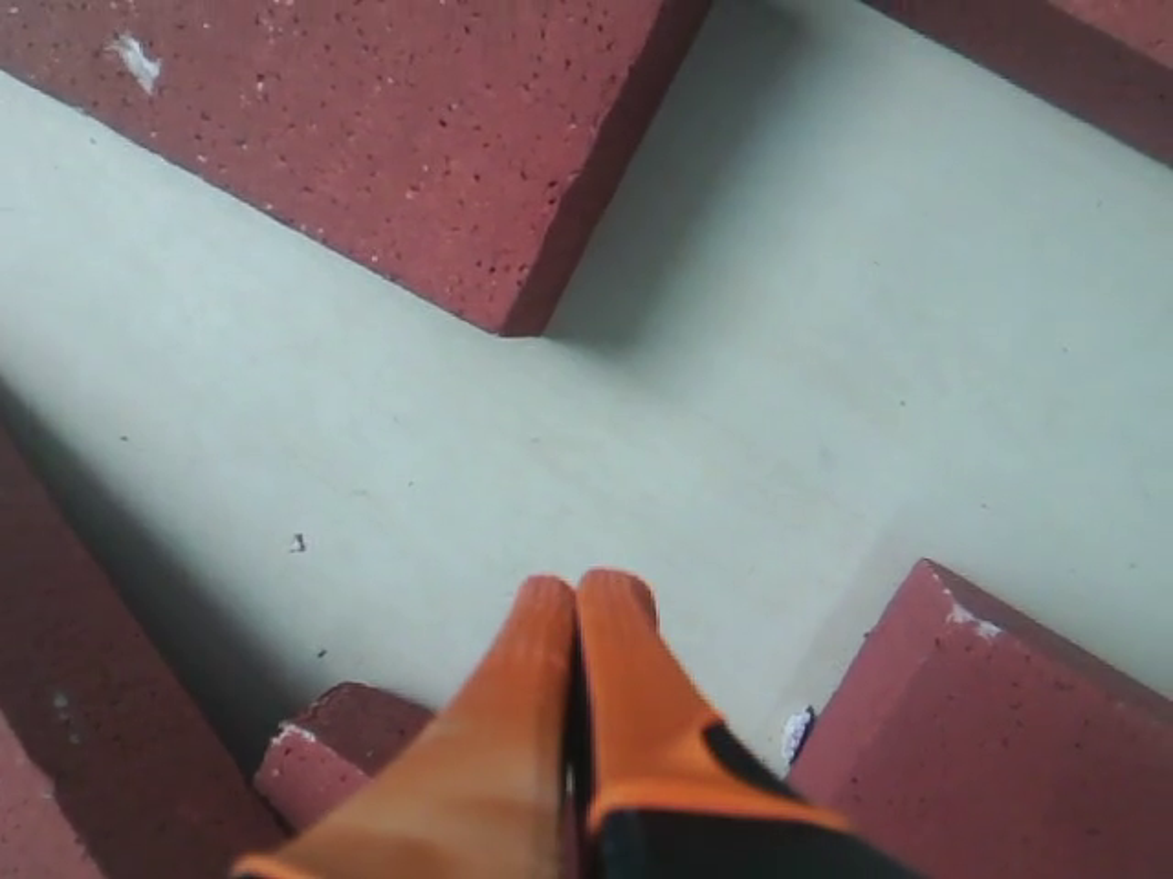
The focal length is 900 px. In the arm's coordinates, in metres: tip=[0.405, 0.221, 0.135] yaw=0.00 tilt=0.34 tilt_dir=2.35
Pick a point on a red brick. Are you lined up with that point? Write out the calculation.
Red brick: pixel (120, 786)
Going straight down, the gripper lands at: (697, 455)
Gap right in the picture: about -0.128 m
Gap up in the picture: about -0.075 m
Picture right, in the arm's axes = (cos(yaw), sin(yaw)) = (cos(0.00), sin(0.00)) = (1.000, 0.000)
Picture up, in the arm's axes = (-sin(yaw), cos(yaw)) = (0.000, 1.000)
Move = gap right * picture right + gap up * picture up = -0.128 * (1.000, 0.000) + (-0.075) * (0.000, 1.000) = (-0.128, -0.075) m
New position = tip + move = (0.405, 0.221) + (-0.128, -0.075) = (0.277, 0.146) m
Length of the move = sqrt((-0.128)^2 + (-0.075)^2) = 0.148 m
Lined up (within 0.02 m)? 0.148 >= 0.02, so no
